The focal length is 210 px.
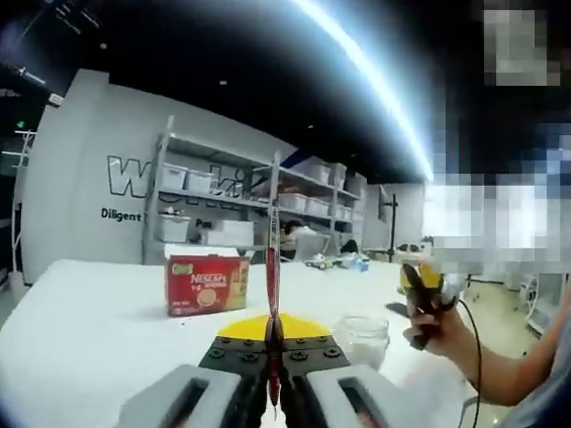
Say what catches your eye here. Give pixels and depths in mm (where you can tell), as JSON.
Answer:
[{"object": "red coffee stick pouch", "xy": [272, 277]}, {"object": "red Nescafe carton", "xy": [206, 283], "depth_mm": 517}, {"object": "white table", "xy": [86, 335]}, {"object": "clear glass cup", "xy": [363, 339]}]

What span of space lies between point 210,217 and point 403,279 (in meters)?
2.845

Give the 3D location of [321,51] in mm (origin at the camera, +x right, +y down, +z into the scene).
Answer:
(374, -1641, 1672)

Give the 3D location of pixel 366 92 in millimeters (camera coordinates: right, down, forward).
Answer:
(1027, -1542, 2240)

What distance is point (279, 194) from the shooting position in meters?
3.514

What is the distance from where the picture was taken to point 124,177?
1.982m

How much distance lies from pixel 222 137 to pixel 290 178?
48.66 inches

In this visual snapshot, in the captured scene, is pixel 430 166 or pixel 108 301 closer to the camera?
pixel 108 301

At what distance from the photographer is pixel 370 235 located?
200.87 inches

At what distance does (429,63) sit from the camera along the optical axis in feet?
4.590

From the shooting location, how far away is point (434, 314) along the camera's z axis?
25.9cm

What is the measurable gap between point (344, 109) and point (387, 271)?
2303mm

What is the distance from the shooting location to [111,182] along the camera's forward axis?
1.859m

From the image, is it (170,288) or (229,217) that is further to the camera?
(229,217)

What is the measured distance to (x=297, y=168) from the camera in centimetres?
414.3

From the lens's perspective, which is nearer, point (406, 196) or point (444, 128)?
point (444, 128)

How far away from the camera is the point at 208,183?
2.249 metres

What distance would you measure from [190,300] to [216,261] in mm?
128
